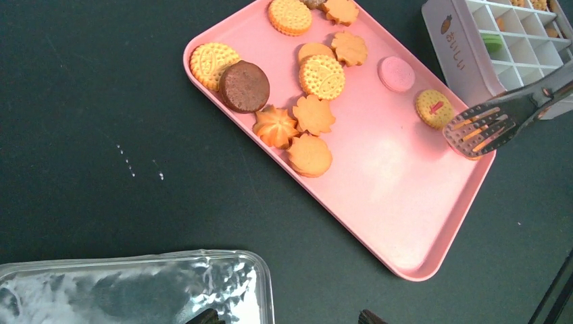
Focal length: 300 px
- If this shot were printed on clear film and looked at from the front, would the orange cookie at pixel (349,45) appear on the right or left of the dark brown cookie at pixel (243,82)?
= right
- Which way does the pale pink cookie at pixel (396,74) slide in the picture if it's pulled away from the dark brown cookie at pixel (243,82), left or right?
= right
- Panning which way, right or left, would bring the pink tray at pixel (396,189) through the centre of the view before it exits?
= right
